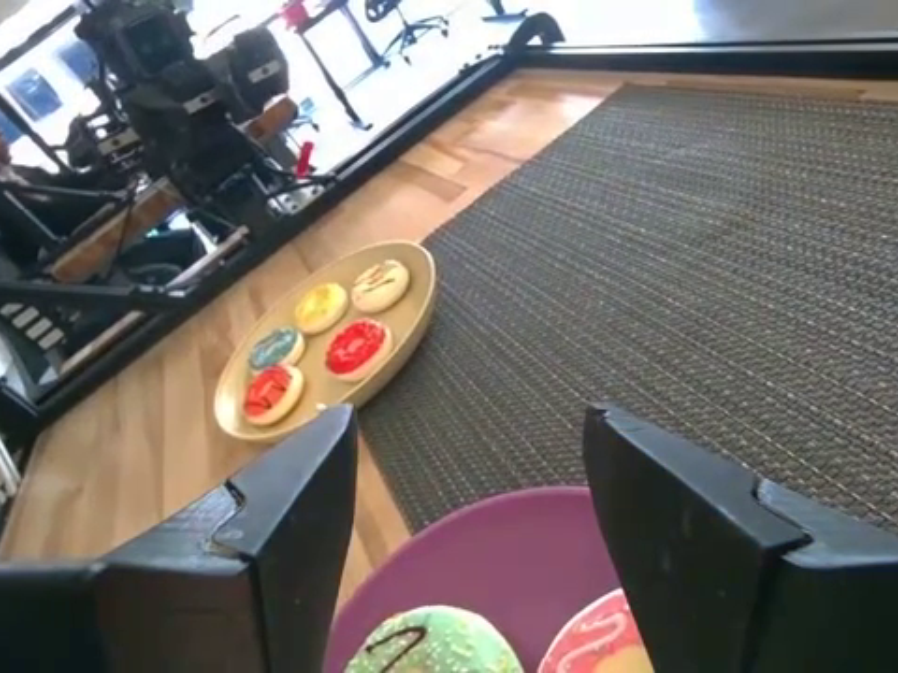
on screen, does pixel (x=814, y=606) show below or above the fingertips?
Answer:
below
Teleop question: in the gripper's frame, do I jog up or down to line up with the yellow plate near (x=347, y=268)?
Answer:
down
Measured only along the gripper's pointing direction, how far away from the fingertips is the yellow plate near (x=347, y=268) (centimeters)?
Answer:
41.5 cm
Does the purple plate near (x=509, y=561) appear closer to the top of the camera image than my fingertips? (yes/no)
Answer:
no
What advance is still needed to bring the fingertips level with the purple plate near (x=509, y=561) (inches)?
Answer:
4.0 in
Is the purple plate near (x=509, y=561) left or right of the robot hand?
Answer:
right
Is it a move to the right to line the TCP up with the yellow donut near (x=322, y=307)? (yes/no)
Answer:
no
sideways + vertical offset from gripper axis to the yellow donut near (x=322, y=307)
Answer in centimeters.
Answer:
left: 9.6 cm, down: 9.6 cm
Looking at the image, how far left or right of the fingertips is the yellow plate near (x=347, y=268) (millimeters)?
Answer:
left: 79 mm
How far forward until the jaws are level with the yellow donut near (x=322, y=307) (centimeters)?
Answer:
38.1 cm
